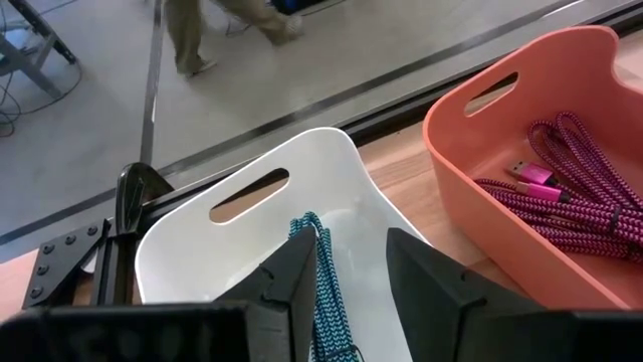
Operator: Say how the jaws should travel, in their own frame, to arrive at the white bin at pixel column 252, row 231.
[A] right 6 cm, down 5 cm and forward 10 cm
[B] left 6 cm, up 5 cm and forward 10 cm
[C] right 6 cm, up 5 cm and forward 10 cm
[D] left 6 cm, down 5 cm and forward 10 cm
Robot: D
